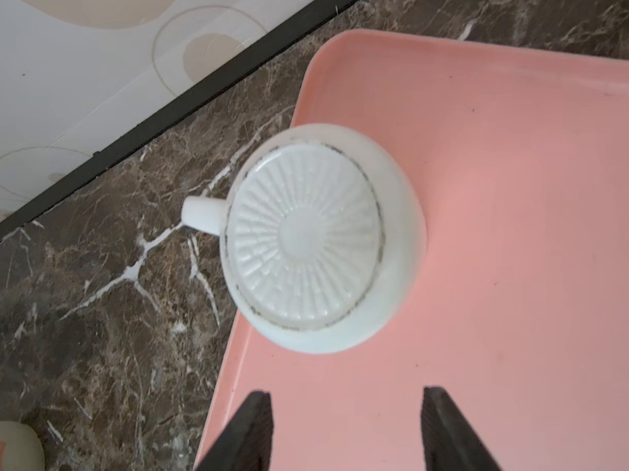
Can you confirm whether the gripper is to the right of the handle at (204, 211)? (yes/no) Yes.
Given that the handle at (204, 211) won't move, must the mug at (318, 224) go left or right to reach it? left
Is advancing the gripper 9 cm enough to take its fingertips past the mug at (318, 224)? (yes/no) Yes.
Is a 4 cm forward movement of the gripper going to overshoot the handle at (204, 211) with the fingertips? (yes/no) No.
